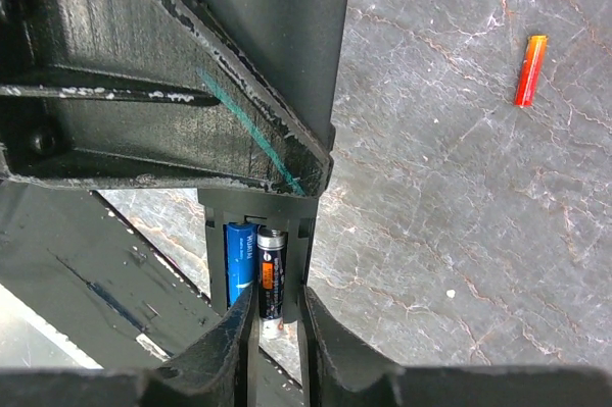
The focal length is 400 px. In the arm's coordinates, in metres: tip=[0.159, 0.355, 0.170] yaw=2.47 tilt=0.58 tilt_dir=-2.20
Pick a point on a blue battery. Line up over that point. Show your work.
Blue battery: at (240, 234)
Spot straight below the gripper: (277, 293)
Offset right in the image ≈ -0.012 m
Offset up in the image ≈ 0.026 m
Image right, in the arm's axes = (cos(yaw), sin(yaw)) = (cos(2.47), sin(2.47)) = (-0.783, 0.622)
Image up, in the arm's axes = (-sin(yaw), cos(yaw)) = (-0.622, -0.783)
Move = offset right · image right + offset up · image up = -0.012 · (-0.783, 0.622) + 0.026 · (-0.622, -0.783) = (-0.007, -0.028) m
New position = tip + move = (0.159, 0.355) + (-0.007, -0.028) = (0.152, 0.327) m
Length of the move = √((-0.007)² + (-0.028)²) = 0.029 m
Lined up already (within 0.02 m)? 0.029 ≥ 0.02, so no
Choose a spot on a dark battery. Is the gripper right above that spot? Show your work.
Dark battery: at (270, 239)
Spot straight below the gripper: (277, 293)
Offset right in the image ≈ -0.002 m
Offset up in the image ≈ 0.024 m
Image right, in the arm's axes = (cos(yaw), sin(yaw)) = (cos(2.47), sin(2.47)) = (-0.783, 0.622)
Image up, in the arm's axes = (-sin(yaw), cos(yaw)) = (-0.622, -0.783)
Move = offset right · image right + offset up · image up = -0.002 · (-0.783, 0.622) + 0.024 · (-0.622, -0.783) = (-0.013, -0.020) m
New position = tip + move = (0.159, 0.355) + (-0.013, -0.020) = (0.146, 0.335) m
Length of the move = √((-0.013)² + (-0.020)²) = 0.024 m
Lined up (within 0.02 m)? 0.024 ≥ 0.02, so no
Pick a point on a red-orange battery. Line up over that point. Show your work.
Red-orange battery: at (535, 50)
Spot straight below the gripper: (277, 293)
Offset right in the image ≈ 0.162 m
Offset up in the image ≈ 0.105 m
Image right, in the arm's axes = (cos(yaw), sin(yaw)) = (cos(2.47), sin(2.47)) = (-0.783, 0.622)
Image up, in the arm's axes = (-sin(yaw), cos(yaw)) = (-0.622, -0.783)
Move = offset right · image right + offset up · image up = 0.162 · (-0.783, 0.622) + 0.105 · (-0.622, -0.783) = (-0.192, 0.019) m
New position = tip + move = (0.159, 0.355) + (-0.192, 0.019) = (-0.033, 0.374) m
Length of the move = √((-0.192)² + 0.019²) = 0.193 m
Lined up already (within 0.02 m)? 0.193 ≥ 0.02, so no
